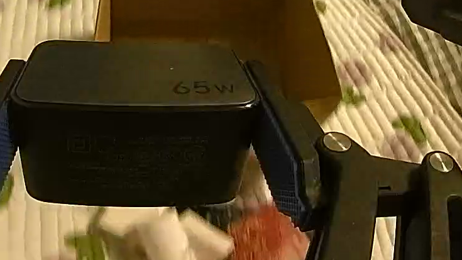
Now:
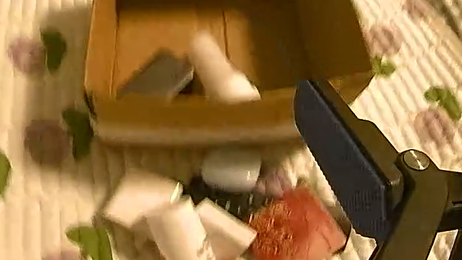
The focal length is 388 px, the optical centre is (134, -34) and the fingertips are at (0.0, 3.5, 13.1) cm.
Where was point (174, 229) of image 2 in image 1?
[160, 237]
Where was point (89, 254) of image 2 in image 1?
[84, 257]
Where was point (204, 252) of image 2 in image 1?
[187, 258]
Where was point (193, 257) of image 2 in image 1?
out of view
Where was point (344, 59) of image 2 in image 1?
[318, 86]
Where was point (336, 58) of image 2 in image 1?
[309, 88]
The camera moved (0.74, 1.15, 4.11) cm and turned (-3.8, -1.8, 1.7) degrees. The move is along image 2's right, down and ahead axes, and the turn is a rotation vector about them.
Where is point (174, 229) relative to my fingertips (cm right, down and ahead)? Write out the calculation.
Match in image 1: (160, 237)
Lens distortion: too large to triangulate
Estimated depth ≈ 22.1 cm
Right of the camera ≈ 2.8 cm
Down from the camera ≈ 18.0 cm
From the fingertips = (right, down, depth) - fingertips = (2.8, 18.0, 22.1) - (0.0, 3.5, 13.1) = (2.8, 14.5, 9.0) cm
Between the fingers? no
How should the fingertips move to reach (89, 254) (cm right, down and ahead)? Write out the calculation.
Match in image 1: (84, 257)
Lens distortion: too large to triangulate
Estimated depth ≈ 23.5 cm
Right of the camera ≈ -3.4 cm
Down from the camera ≈ 21.9 cm
From the fingertips = (right, down, depth) - fingertips = (-3.4, 21.9, 23.5) - (0.0, 3.5, 13.1) = (-3.4, 18.4, 10.4) cm
Between the fingers? no
